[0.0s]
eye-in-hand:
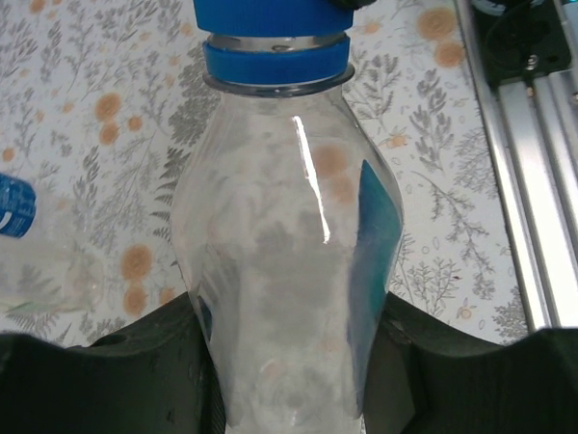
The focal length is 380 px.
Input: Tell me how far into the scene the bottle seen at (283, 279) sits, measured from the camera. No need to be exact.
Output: Approximately 77 mm
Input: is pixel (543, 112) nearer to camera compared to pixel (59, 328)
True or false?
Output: True
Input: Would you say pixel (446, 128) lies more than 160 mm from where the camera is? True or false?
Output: True
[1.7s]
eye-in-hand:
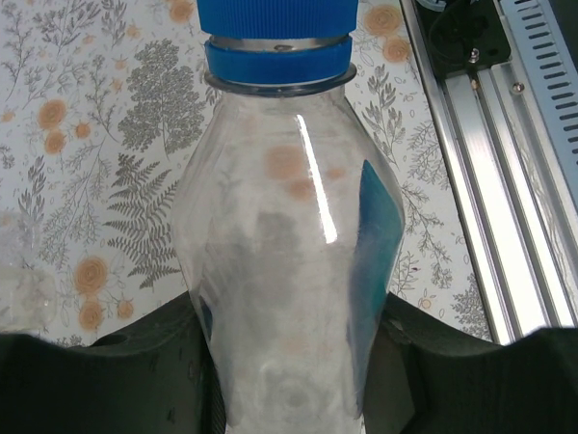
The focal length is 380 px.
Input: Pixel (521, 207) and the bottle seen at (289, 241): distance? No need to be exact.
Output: Approximately 322 mm
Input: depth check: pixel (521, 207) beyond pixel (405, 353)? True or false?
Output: True
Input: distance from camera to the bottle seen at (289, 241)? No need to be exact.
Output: Approximately 74 mm
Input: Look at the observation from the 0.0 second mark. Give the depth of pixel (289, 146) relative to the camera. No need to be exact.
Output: Approximately 74 mm
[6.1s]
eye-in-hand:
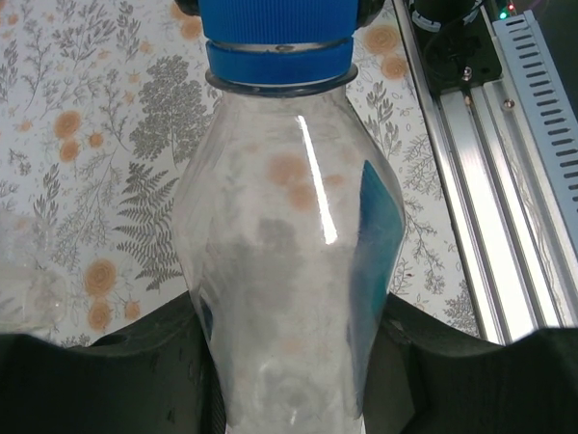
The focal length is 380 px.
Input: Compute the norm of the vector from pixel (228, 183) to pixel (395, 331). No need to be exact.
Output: Approximately 48 mm
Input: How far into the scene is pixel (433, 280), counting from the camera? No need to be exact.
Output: Approximately 339 mm
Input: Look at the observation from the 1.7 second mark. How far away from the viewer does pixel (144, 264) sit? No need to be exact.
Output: Approximately 385 mm
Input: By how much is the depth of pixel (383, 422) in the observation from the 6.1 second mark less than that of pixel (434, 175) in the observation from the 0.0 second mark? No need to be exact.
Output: 262 mm
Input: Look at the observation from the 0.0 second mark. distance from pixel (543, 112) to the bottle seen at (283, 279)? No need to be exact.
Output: Approximately 369 mm
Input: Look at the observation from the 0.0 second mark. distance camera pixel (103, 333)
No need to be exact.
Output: Approximately 403 mm
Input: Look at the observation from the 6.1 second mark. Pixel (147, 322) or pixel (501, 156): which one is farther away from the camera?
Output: Pixel (501, 156)
